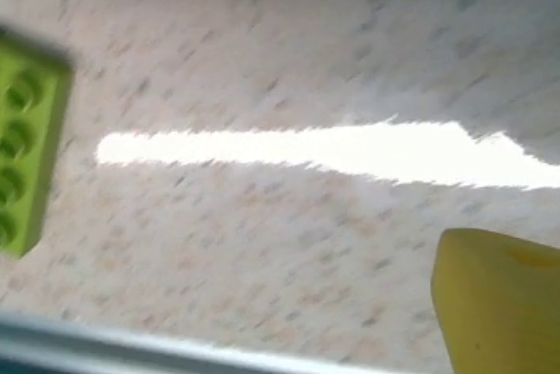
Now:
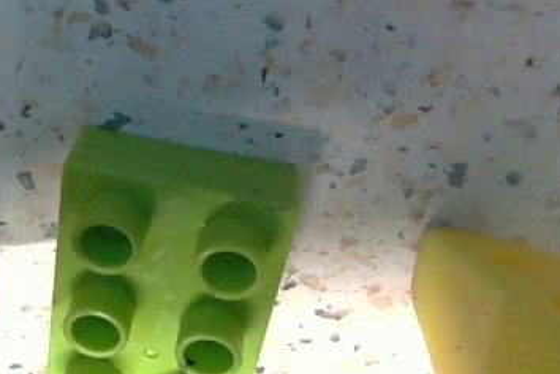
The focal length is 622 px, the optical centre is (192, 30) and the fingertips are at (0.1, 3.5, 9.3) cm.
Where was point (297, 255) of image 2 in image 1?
[71, 124]
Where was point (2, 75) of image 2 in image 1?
out of view
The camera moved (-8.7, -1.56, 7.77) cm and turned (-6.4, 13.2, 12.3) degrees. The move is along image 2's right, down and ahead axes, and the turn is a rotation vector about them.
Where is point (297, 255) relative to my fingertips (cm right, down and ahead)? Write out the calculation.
Same point in image 1: (71, 124)
Lens distortion: small
Corrected for the turn = (71, 124) rotated by (6.4, -13.2, -12.3) degrees = (-66, 99)
Disparity in x = -66 - 297 = -363 px
Pixels from centre = -66 - 192 = -258 px
Depth = (focal length * move right - pixels from centre * move ahead) / disparity = (622 * (-8.7) - (-258) * 7.77) / (-363) = (-5411.4 - (-2004.66)) / (-363) = -3406.74 / (-363) = 9.4 cm
Right of the camera = (x - centre x) * depth / focal length = (297 - 192) * 9.4 / 622 = 1.6 cm
Down from the camera = (y - centre y) * depth / focal length = (255 - 30) * 9.4 / 622 = 3.4 cm
Offset = (right, down, depth) - fingertips = (1.6, 3.4, 9.4) - (0.1, 3.5, 9.3) = (1.5, -0.1, 0.1) cm
Would the fingertips close on that exact spot? yes
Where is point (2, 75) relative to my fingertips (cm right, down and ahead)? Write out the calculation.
Same point in image 1: out of view, so can't triangulate
Depth by eye: about 8.7 cm
Right of the camera = (x - centre x) * depth / focal length = (2 - 192) * 8.7 / 622 = -2.7 cm
Down from the camera = (y - centre y) * depth / focal length = (75 - 30) * 8.7 / 622 = 0.6 cm
Offset = (right, down, depth) - fingertips = (-2.7, 0.6, 8.7) - (0.1, 3.5, 9.3) = (-2.8, -2.9, -0.6) cm
Would the fingertips close on that exact spot? no
